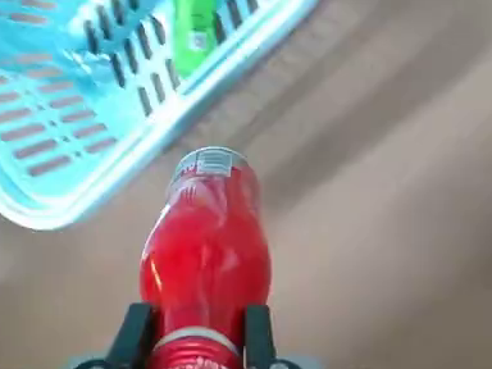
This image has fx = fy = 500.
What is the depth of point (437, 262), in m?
0.461
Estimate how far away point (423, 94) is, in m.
0.436
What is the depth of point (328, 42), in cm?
45.4
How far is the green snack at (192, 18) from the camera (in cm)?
43.6
